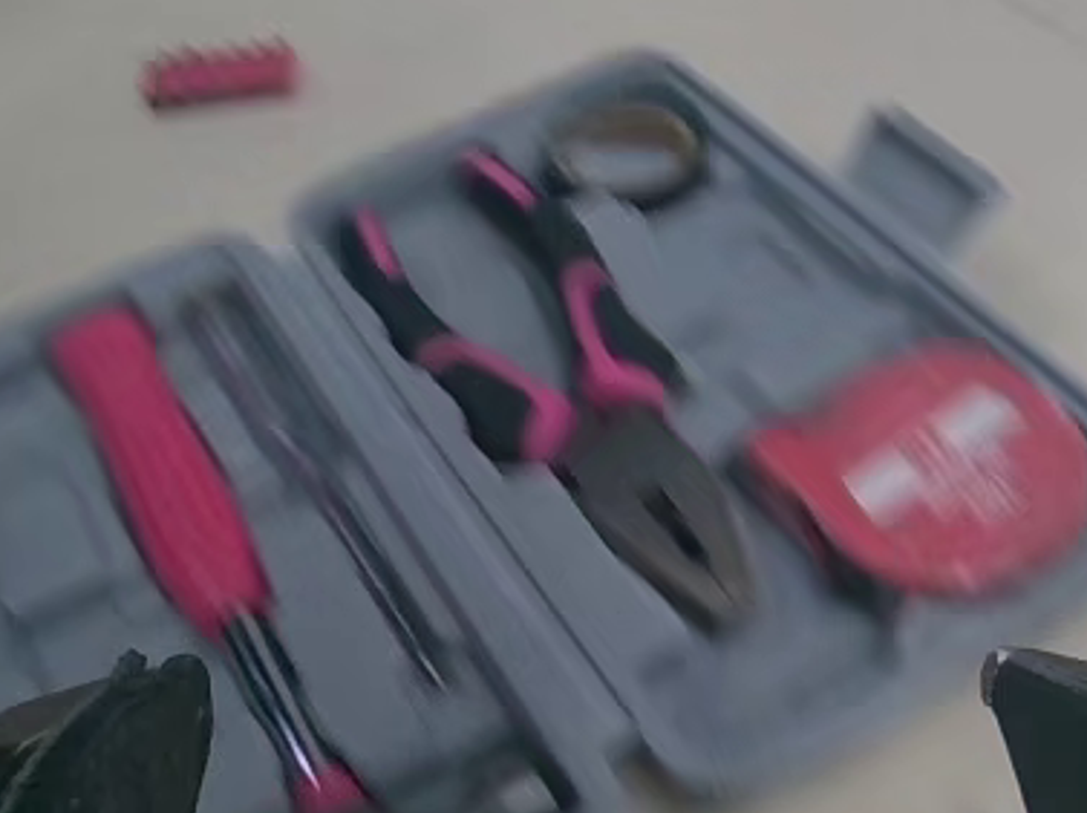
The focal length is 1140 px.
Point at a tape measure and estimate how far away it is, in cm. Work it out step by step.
Location: (938, 474)
Edge pixels: (819, 550), (1060, 404)
Apparent size = √((1060 − 819)² + (550 − 404)²) = 282 px
True size ≈ 6.0 cm
Distance = focal length × true size ÷ apparent size = 1140 × 6.0 ÷ 282 = 24.3 cm
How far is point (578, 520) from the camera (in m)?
0.246
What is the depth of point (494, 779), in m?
0.217
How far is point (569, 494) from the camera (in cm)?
25.1
